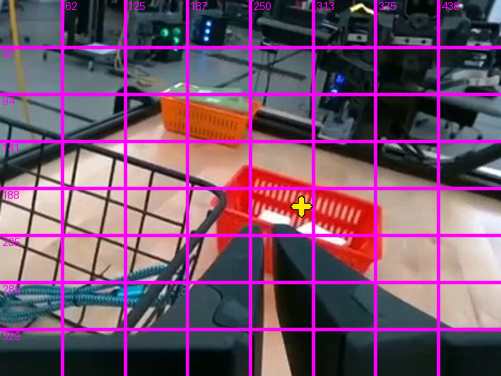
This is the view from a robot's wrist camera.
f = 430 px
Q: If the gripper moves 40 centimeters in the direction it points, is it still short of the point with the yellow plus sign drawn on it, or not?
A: no
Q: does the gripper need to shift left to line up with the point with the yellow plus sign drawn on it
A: no
